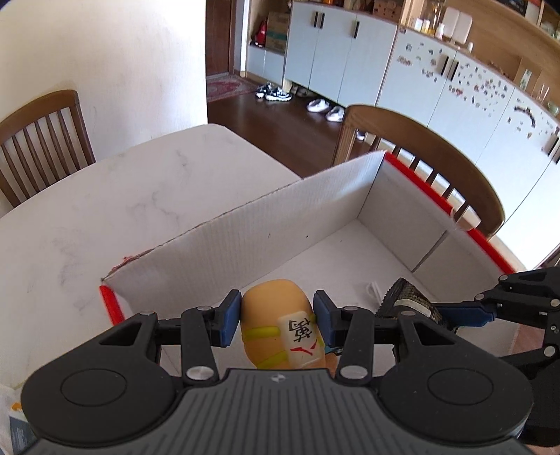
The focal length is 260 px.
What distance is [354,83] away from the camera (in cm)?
166.8

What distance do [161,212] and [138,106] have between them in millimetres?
858

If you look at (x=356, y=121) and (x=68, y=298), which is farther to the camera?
(x=356, y=121)

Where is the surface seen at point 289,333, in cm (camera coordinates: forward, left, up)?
(12.1, -0.6, -4.8)

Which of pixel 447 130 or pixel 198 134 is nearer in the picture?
pixel 198 134

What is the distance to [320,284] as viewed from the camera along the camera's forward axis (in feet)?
0.866

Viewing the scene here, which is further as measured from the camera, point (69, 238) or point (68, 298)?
point (69, 238)

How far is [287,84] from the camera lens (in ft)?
7.292

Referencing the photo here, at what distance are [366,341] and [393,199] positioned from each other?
22.3cm

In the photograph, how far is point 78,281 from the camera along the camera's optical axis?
0.232 metres

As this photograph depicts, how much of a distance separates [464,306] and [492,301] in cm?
2.1

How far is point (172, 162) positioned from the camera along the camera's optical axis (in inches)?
14.41

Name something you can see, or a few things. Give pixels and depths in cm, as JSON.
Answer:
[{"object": "toy", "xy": [280, 315], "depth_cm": 12.6}]

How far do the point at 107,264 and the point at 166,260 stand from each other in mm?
156

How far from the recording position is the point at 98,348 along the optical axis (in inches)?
2.37

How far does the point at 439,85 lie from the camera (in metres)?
1.189

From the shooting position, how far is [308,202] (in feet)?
0.730

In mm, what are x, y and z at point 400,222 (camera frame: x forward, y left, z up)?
(269, -135, 13)
